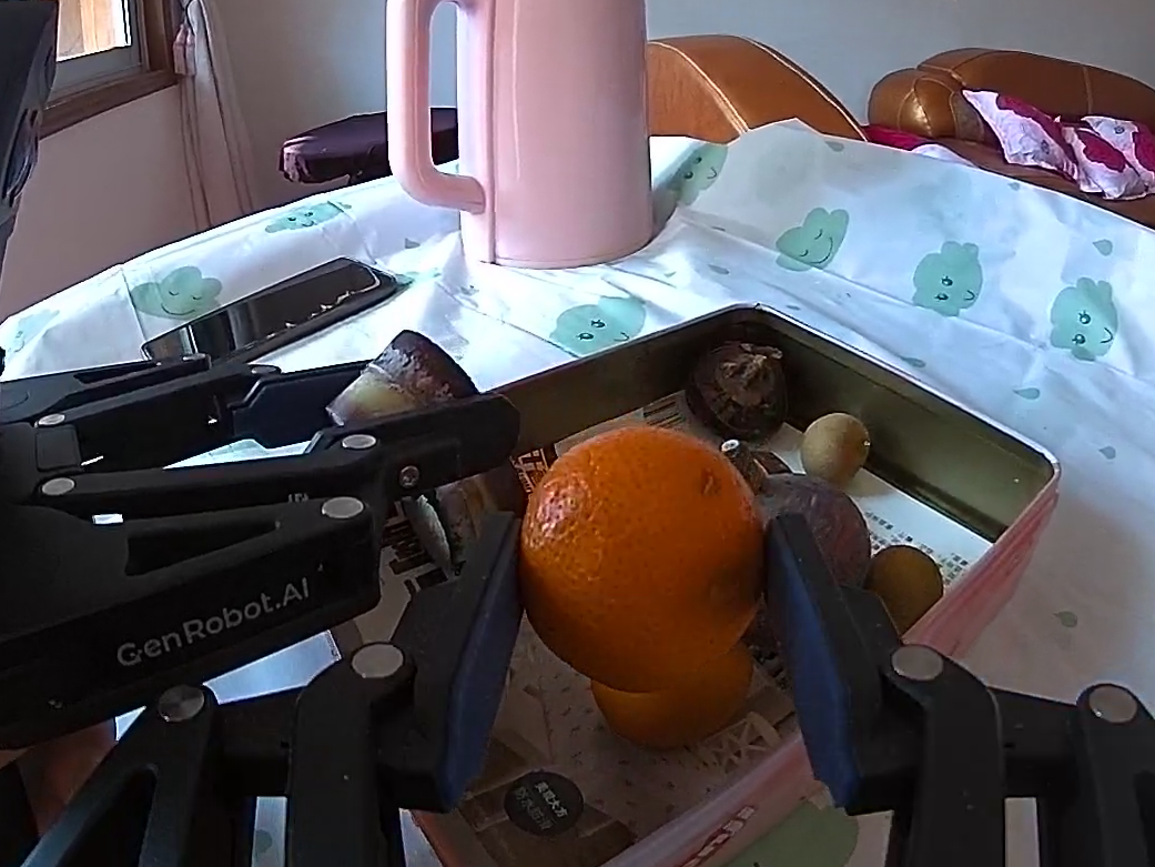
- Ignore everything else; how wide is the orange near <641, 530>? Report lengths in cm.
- About 3.9 cm
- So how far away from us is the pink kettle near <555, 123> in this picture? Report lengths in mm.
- About 404 mm
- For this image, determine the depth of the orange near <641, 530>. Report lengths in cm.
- About 10.4 cm
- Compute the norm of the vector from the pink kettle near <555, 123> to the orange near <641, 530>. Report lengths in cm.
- About 34.9 cm
